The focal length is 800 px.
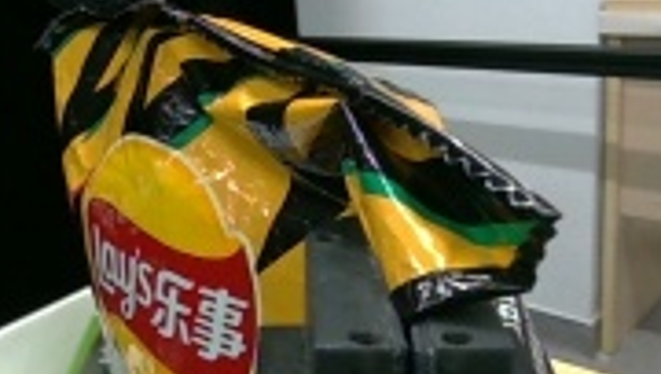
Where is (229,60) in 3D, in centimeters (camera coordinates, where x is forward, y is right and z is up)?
(13.9, -1.8, 2.2)

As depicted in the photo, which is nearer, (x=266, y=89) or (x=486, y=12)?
(x=266, y=89)

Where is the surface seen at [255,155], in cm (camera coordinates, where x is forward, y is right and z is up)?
(12.7, -1.2, 0.5)

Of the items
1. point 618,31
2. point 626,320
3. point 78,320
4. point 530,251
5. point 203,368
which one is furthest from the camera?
point 626,320

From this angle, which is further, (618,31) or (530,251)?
(618,31)

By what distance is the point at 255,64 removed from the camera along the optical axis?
5.21 inches

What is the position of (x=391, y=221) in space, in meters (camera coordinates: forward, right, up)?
(0.094, 0.007, -0.004)

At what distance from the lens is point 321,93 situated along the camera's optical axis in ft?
0.392

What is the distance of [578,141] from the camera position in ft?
5.113

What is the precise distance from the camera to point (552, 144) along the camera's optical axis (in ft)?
5.211

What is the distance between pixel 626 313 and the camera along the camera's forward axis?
1.715 metres

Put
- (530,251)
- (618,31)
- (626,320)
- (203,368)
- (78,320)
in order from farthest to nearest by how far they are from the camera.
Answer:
(626,320)
(618,31)
(78,320)
(203,368)
(530,251)

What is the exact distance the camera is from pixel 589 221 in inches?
62.99

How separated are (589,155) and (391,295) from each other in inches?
60.89

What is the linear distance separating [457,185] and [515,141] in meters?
1.576

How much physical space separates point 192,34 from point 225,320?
0.055 meters

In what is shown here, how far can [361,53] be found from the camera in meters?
1.450

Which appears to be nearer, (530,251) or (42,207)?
(530,251)

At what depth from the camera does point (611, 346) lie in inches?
65.86

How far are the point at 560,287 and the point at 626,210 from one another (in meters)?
0.220

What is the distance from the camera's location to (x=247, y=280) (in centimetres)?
12.0

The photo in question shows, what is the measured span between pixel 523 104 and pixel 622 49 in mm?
450

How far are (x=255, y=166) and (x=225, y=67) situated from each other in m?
0.023
